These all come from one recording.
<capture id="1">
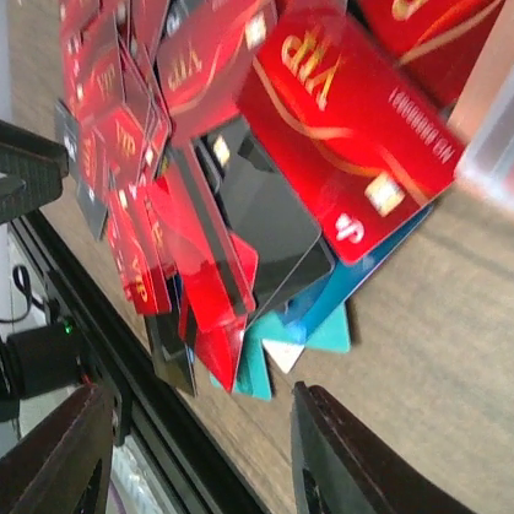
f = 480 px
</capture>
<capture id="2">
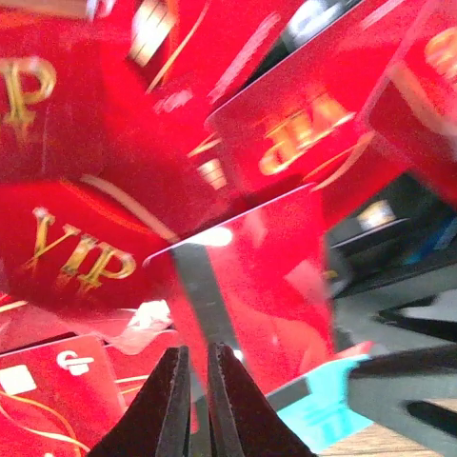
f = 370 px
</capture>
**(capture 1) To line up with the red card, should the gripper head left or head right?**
Right.

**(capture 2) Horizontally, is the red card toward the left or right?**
Left.

